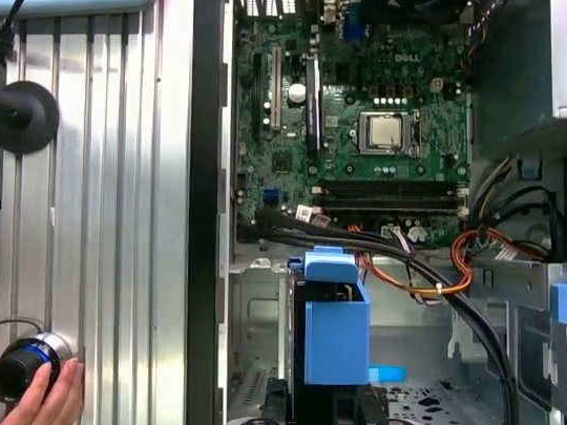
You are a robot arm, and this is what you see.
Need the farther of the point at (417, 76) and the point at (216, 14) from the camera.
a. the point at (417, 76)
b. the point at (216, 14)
a.
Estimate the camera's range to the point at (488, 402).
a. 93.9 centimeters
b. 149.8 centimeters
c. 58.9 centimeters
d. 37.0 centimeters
d.
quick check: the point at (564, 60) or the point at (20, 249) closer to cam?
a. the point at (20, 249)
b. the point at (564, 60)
b.
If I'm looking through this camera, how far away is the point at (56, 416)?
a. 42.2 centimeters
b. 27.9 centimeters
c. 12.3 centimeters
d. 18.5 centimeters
a.
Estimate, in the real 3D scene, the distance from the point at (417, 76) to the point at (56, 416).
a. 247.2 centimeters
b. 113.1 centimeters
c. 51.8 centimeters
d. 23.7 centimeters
c.
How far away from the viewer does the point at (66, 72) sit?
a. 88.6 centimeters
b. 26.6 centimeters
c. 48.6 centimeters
c.
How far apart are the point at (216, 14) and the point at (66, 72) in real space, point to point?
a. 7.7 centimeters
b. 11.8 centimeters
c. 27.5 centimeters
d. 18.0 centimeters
c.
